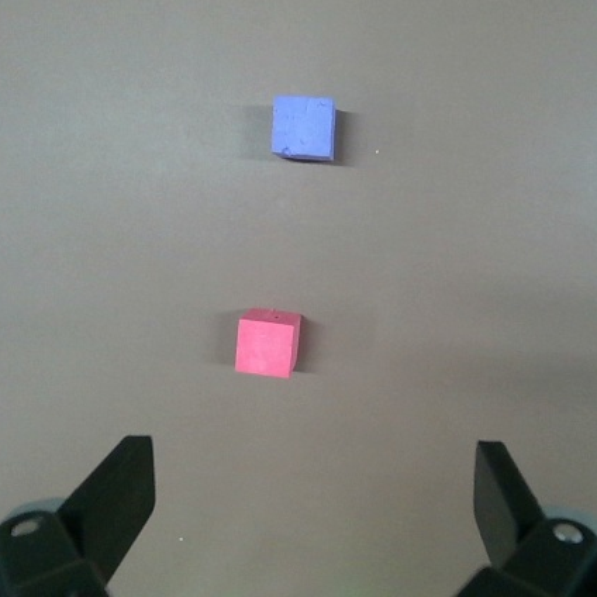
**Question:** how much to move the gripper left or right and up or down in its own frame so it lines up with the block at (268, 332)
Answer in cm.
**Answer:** left 7.8 centimeters / down 4.8 centimeters

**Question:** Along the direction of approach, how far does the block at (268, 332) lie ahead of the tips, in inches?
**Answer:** roughly 16.5 inches

